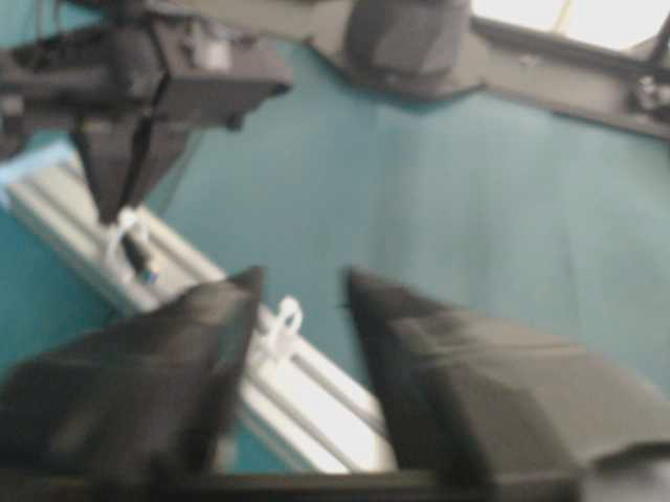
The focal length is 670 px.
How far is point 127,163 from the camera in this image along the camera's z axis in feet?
1.295

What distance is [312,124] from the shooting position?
63.0cm

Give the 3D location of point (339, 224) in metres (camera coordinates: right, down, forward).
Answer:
(0.018, -0.007, 0.537)

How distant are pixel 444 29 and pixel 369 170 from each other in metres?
0.181

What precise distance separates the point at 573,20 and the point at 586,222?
937 mm

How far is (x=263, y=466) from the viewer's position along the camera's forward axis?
382 mm

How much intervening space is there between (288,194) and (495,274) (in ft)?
0.578

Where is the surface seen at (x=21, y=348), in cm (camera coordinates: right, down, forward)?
(-17.8, 7.1, 41.2)

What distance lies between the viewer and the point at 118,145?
0.382 metres

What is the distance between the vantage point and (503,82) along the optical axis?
29.74 inches

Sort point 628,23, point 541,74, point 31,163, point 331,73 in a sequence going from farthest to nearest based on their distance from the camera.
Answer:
point 628,23 > point 541,74 > point 331,73 > point 31,163

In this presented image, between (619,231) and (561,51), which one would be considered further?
(561,51)

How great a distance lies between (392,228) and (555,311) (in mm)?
139

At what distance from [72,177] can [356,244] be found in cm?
21.3

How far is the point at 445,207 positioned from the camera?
57.5 cm

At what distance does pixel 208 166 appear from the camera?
1.837ft

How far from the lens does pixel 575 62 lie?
32.69 inches

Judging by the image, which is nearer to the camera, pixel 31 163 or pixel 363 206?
pixel 31 163

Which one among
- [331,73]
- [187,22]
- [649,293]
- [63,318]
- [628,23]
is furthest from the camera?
[628,23]

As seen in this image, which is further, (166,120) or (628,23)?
(628,23)

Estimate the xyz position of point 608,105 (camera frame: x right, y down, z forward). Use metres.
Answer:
(0.328, -0.142, 0.762)

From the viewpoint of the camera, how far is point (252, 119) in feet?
2.026

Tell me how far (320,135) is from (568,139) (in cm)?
26.6
